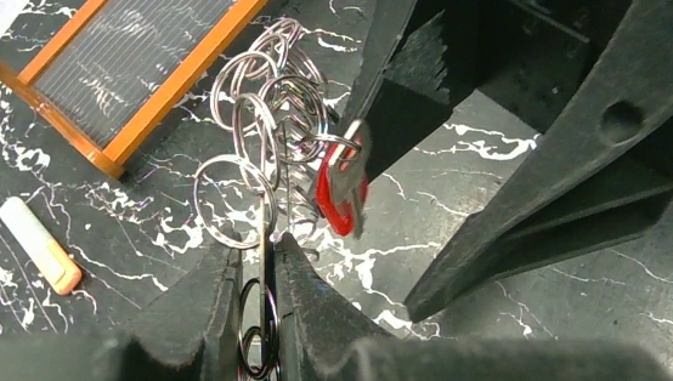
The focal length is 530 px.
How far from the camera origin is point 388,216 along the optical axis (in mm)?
342

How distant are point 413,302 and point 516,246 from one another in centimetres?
3.5

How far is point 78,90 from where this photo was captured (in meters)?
0.461

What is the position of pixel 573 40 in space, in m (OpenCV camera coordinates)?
(0.066, -0.042, 0.155)

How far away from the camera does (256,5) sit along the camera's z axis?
427mm

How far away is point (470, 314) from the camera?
0.306 metres

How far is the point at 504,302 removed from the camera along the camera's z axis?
0.999 feet

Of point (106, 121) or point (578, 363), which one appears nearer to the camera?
point (578, 363)

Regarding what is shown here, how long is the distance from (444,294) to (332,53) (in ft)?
0.951

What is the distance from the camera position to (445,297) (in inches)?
6.25

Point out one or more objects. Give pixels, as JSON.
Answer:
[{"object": "keyring", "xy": [271, 112]}]

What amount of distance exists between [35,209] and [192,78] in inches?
7.15

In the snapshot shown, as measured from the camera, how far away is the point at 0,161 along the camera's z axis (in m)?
0.466

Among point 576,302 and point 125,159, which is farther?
point 125,159

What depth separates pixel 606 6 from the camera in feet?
0.463

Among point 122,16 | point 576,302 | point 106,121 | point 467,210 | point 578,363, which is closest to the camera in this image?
point 578,363

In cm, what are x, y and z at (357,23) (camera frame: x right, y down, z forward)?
(1.6, -13.1, 41.5)

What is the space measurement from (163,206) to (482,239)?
0.985ft
